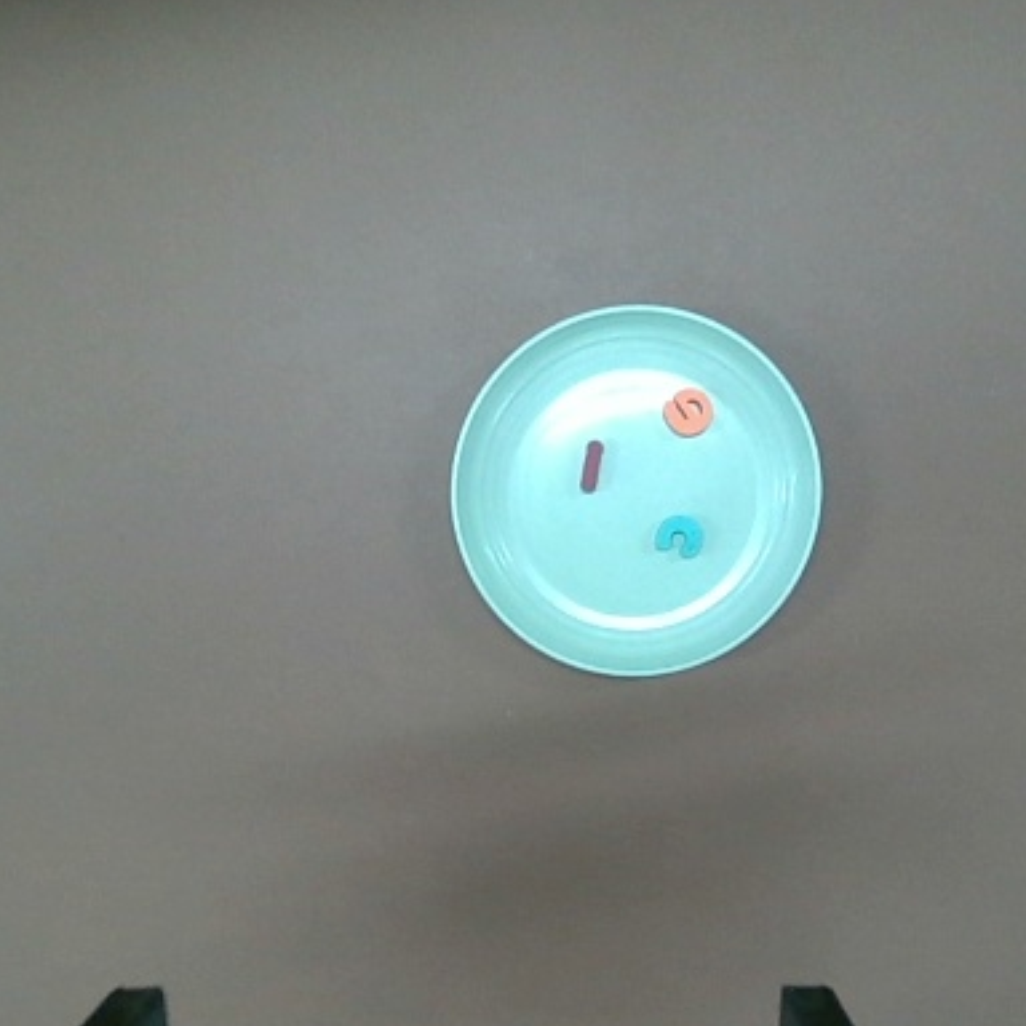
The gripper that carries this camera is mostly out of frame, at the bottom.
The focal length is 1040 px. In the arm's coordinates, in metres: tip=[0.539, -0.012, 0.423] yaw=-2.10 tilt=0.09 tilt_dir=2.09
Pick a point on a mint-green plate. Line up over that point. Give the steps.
Mint-green plate: at (631, 578)
Spot straight below the gripper: (558, 606)
Error right in the picture ≈ 0.041 m
Error up in the picture ≈ 0.015 m
Picture right, in the arm's axes = (cos(yaw), sin(yaw)) = (cos(-2.10), sin(-2.10)) = (-0.505, -0.863)
Picture up, in the arm's axes = (-sin(yaw), cos(yaw)) = (0.863, -0.505)
Move = error right × picture right + error up × picture up = 0.041 × (-0.505, -0.863) + 0.015 × (0.863, -0.505) = (-0.008, -0.043) m
Target = tip + move = (0.539, -0.012) + (-0.008, -0.043) = (0.531, -0.055) m
Length of the move = √((-0.008)² + (-0.043)²) = 0.044 m
Already lined up (within 0.02 m)? 0.044 ≥ 0.02, so no
